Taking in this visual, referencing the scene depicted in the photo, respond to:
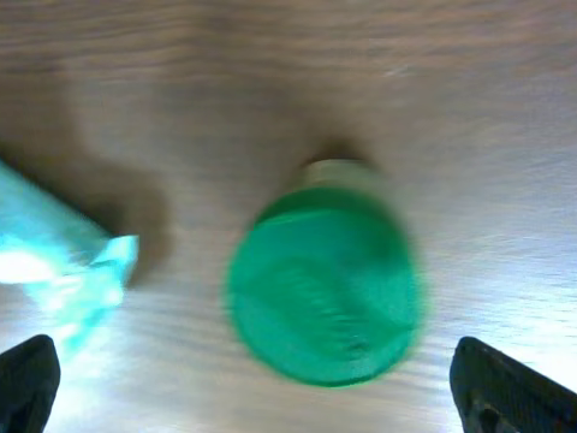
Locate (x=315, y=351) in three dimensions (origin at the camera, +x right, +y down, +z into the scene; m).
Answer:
(0.008, 0.040, 0.116)

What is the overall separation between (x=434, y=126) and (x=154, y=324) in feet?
0.651

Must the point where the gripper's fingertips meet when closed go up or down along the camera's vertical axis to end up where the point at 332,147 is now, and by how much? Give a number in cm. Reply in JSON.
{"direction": "up", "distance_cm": 6.8}

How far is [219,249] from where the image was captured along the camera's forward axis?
0.726 ft

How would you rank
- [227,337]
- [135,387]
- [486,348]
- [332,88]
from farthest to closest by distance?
[135,387] > [227,337] > [332,88] > [486,348]

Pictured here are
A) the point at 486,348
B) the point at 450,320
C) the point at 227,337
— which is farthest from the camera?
the point at 227,337

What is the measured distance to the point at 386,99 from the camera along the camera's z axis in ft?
0.602

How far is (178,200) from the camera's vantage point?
0.216 meters

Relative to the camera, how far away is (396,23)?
173 mm

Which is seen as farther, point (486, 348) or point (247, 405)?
point (247, 405)

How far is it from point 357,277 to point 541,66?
0.131 metres

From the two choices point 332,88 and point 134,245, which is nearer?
point 332,88

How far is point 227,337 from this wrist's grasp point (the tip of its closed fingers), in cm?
15.3

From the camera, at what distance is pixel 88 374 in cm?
27.0

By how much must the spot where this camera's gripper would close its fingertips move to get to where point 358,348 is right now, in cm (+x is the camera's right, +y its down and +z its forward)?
(2.9, 0.3, 1.9)

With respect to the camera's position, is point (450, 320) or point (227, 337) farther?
point (227, 337)

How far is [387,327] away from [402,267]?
0.057 feet

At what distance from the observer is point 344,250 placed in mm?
109

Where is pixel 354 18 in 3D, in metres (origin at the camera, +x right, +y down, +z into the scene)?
(0.029, -0.087, 0.175)

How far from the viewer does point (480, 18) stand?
16.9 cm

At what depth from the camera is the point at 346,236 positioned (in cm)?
11.0

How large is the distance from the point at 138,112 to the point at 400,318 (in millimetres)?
167

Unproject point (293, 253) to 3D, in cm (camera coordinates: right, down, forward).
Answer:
(0.1, 1.0, 11.1)

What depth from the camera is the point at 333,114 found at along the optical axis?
0.189 m

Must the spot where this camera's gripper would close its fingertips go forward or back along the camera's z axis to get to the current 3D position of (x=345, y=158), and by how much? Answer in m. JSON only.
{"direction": "forward", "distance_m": 0.100}

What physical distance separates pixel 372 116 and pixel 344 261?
10.0 cm

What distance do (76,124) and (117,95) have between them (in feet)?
0.106
